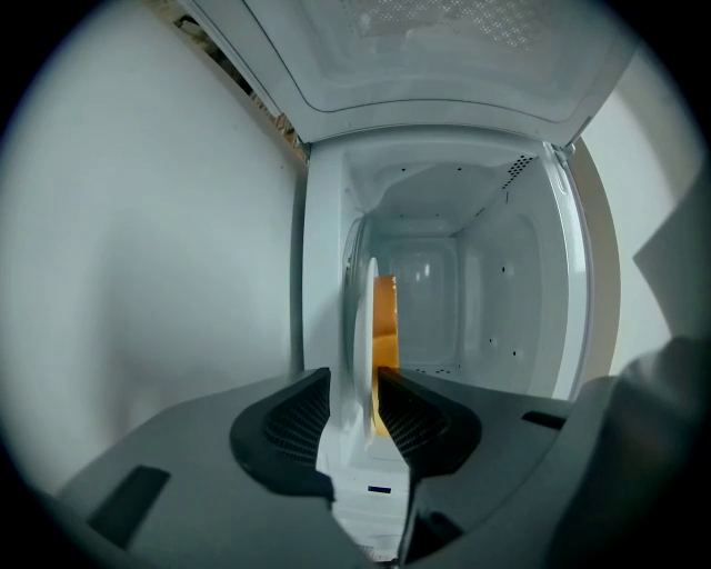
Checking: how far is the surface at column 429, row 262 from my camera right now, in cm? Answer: 34.9 centimetres
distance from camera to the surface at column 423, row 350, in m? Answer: 0.348 metres
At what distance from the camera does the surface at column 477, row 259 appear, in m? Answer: 0.260 metres
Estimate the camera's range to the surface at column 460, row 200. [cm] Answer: 20.1 centimetres
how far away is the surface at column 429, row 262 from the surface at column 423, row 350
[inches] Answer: 7.8 inches
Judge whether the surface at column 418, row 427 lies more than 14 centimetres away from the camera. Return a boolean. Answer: False
